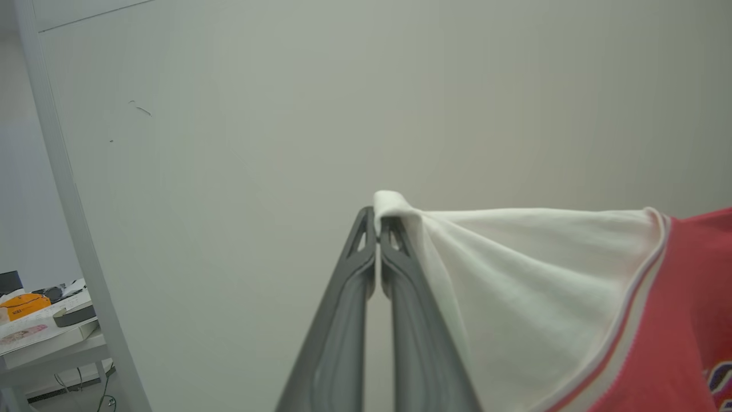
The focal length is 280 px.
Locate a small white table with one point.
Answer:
(46, 337)

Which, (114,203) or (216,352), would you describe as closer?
(114,203)

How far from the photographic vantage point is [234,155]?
13.14 inches

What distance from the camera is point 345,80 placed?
332 mm

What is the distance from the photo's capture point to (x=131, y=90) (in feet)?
1.046

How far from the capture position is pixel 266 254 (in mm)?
357

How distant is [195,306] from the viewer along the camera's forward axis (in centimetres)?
34.7

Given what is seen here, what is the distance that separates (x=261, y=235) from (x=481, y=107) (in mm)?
323

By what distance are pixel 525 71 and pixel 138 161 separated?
49.1cm

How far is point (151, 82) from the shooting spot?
0.320m

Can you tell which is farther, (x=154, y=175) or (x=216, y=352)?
(x=216, y=352)

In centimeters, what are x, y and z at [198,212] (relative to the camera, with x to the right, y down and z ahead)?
(-20.2, 2.0, 33.4)

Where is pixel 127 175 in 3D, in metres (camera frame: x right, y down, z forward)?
(-0.281, -0.023, 0.321)

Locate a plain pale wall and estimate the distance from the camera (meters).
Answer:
[285, 114], 0.332 meters

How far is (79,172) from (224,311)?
0.815ft

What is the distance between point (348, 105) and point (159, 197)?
250 mm

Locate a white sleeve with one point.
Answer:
[514,286]

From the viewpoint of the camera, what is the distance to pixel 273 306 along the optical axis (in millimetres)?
369

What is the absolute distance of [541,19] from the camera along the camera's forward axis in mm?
365
